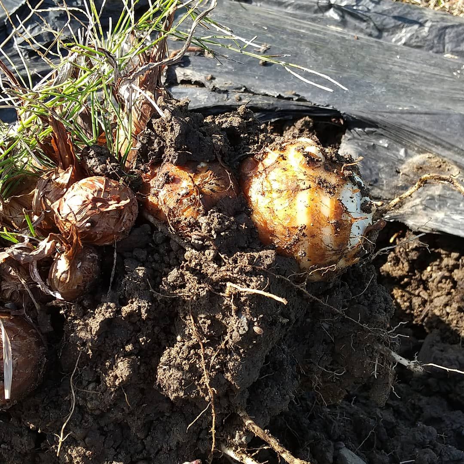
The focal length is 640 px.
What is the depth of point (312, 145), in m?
0.39
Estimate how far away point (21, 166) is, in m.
0.38
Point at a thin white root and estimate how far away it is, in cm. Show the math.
Position in the image: (71, 410)
Edge pixels: (58, 455), (80, 351)
Size in pixels = sqrt((80 - 58)^2 + (455 - 351)^2) = 106 px
Physical size: about 5.8 cm
Distance from the camera = focal length * physical size / size in pixels = 640 * 5.8 / 106 = 35.0 cm
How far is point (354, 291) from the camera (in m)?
0.42
